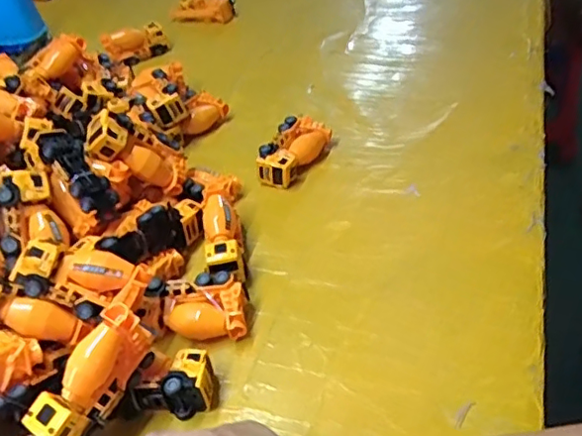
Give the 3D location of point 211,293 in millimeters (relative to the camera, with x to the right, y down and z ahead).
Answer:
(-71, 68, 509)

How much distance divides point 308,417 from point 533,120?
481 mm

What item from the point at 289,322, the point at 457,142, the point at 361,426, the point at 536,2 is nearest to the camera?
the point at 361,426

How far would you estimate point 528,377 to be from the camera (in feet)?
1.457

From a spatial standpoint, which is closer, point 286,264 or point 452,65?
point 286,264

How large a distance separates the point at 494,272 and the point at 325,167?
9.49 inches

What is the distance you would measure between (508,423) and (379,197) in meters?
0.279

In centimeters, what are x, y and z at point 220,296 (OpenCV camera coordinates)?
(-6.3, 7.0, 50.5)

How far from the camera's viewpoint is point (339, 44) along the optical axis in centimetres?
93.5

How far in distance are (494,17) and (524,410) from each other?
687 millimetres

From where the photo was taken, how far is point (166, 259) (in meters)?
0.554

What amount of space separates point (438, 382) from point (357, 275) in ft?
0.427

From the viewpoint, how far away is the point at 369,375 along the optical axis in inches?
18.41

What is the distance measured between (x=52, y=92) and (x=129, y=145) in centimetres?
17.9

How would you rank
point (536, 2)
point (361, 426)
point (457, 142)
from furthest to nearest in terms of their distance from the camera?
point (536, 2) → point (457, 142) → point (361, 426)

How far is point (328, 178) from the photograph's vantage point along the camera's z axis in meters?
0.662

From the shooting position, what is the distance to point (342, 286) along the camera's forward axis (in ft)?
1.766

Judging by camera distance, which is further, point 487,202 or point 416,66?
point 416,66

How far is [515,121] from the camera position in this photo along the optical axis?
0.704 meters

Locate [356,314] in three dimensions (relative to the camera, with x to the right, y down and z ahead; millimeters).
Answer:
(60, 87, 513)

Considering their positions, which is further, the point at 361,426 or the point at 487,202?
the point at 487,202

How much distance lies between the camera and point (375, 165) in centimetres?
67.0

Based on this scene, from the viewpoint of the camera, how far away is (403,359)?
475 millimetres
